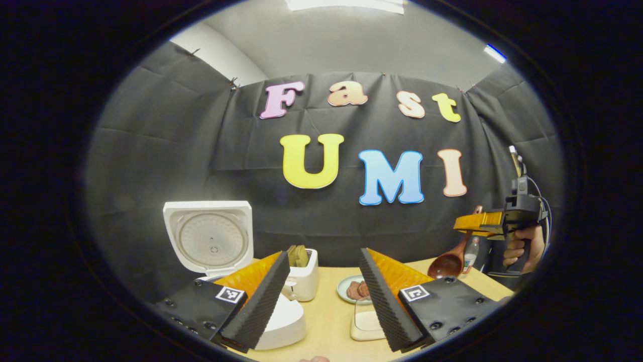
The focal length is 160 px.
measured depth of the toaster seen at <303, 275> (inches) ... 18
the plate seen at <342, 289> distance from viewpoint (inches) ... 20
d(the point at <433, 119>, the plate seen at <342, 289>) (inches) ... 44
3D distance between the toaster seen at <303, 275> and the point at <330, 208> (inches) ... 18
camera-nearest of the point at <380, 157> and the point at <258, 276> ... point at <258, 276>
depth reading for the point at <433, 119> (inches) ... 29
